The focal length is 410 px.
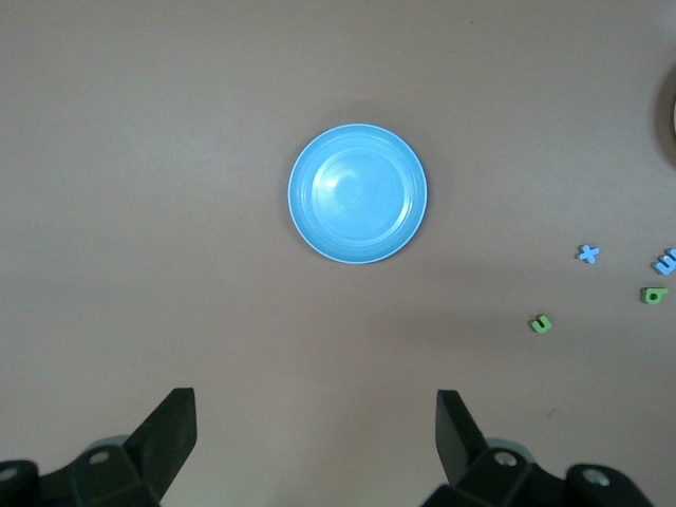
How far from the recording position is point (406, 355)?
641 mm

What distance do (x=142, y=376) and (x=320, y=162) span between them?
0.447 meters

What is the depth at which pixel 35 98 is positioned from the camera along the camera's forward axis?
0.609 meters

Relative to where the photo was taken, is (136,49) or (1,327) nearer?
(136,49)

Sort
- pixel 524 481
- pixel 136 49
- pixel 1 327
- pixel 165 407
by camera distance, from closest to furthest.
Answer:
1. pixel 524 481
2. pixel 165 407
3. pixel 136 49
4. pixel 1 327

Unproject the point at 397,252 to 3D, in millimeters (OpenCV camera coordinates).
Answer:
(85, -8, 621)

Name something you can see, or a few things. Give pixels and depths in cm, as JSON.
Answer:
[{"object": "blue plate", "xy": [358, 192], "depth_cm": 60.8}]

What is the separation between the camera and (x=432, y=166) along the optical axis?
603 millimetres

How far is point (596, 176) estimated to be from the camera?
0.597 meters

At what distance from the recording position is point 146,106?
606 mm

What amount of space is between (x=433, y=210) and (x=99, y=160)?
0.511 m

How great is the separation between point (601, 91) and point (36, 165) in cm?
84.6

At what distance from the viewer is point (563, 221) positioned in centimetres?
60.7

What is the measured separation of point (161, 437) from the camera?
122 mm

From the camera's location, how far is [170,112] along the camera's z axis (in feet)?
1.987

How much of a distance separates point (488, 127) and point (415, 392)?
1.372 feet

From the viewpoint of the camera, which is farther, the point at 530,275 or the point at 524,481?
the point at 530,275

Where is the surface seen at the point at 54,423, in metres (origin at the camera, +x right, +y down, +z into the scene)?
(-0.476, 0.274, 0.673)
